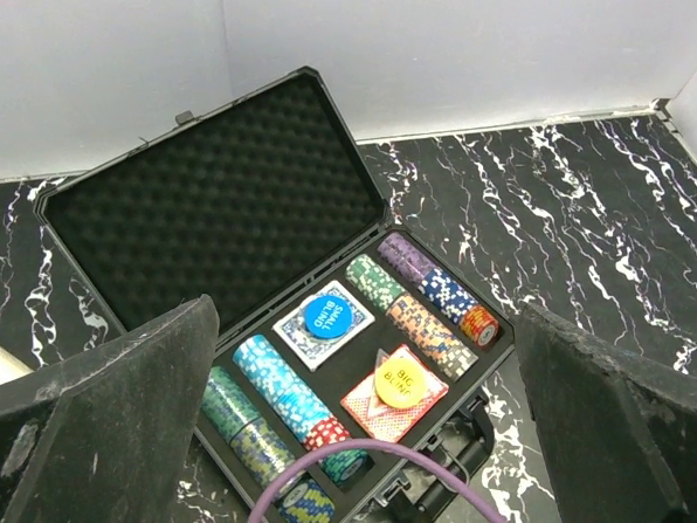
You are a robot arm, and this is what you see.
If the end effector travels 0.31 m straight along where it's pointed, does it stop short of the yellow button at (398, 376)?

no

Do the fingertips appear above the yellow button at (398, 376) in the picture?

Yes.

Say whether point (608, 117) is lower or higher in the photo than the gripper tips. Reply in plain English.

Point (608, 117) is higher in the photo.

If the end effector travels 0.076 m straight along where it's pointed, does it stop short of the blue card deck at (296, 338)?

yes

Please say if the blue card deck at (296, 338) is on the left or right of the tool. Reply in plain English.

To bring the tool in line with the blue card deck at (296, 338), nudge it left.

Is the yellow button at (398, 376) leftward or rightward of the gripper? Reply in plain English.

To grasp the yellow button at (398, 376), the jaws have to slide right.

